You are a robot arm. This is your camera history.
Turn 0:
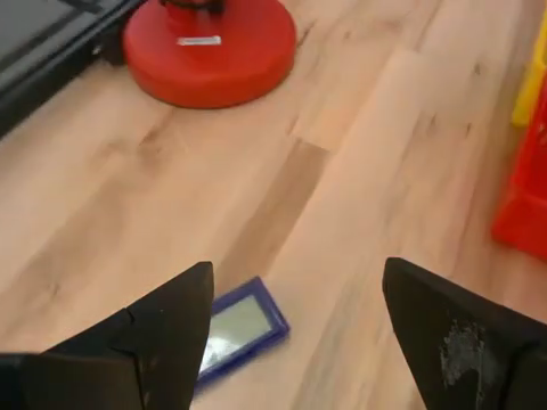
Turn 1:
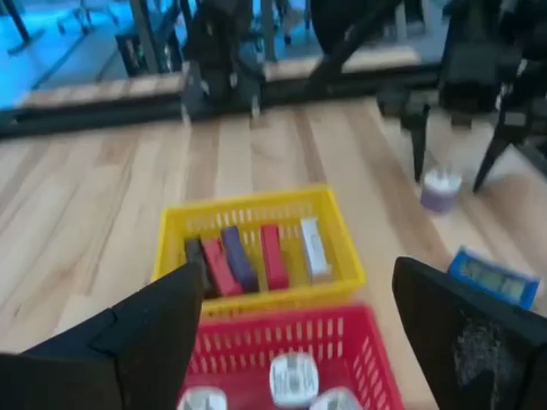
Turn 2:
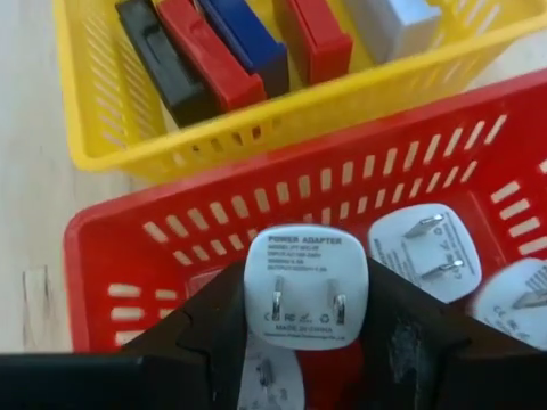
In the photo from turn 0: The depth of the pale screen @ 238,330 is seven inches.
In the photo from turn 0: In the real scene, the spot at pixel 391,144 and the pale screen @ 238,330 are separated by seven inches, point to point.
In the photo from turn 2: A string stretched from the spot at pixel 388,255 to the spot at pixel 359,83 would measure two inches.
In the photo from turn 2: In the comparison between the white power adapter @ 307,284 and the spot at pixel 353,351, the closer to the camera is the white power adapter @ 307,284.
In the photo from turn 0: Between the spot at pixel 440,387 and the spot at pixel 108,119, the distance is eleven inches.
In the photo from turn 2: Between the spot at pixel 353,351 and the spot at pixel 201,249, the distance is three inches.
